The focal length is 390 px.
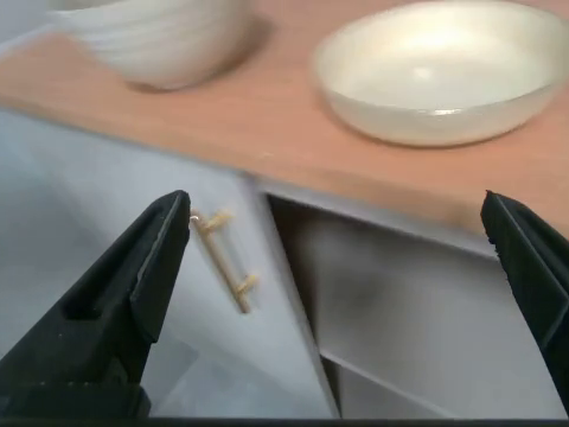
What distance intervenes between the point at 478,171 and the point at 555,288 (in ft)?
0.399

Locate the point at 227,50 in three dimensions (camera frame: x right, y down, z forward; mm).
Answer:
(-44, -127, 304)

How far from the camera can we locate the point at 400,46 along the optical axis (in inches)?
11.25

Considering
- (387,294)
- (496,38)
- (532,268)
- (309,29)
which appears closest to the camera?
(532,268)

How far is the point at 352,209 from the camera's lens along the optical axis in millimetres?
249

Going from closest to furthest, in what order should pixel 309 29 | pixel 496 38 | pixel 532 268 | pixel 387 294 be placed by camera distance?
pixel 532 268
pixel 496 38
pixel 309 29
pixel 387 294

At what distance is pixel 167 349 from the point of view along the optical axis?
92.7 centimetres

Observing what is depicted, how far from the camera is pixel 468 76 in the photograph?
0.834 feet

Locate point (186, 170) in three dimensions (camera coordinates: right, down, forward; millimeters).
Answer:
(-85, -38, 346)

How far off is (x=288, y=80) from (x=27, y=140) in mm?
417

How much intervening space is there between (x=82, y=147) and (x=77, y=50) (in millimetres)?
129

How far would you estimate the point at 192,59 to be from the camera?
0.295m

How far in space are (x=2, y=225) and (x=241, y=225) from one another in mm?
449

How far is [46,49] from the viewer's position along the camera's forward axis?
0.507 meters

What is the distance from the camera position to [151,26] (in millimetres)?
267

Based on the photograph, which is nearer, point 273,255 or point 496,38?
point 496,38

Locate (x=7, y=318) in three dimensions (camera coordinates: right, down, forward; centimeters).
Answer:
(-44.7, 17.0, 65.3)

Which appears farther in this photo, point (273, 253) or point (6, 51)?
point (6, 51)

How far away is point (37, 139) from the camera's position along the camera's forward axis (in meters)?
0.507

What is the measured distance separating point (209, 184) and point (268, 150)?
4.33 inches

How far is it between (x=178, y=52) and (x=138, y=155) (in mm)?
126

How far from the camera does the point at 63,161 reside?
51.4cm

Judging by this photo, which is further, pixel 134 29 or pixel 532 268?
pixel 134 29
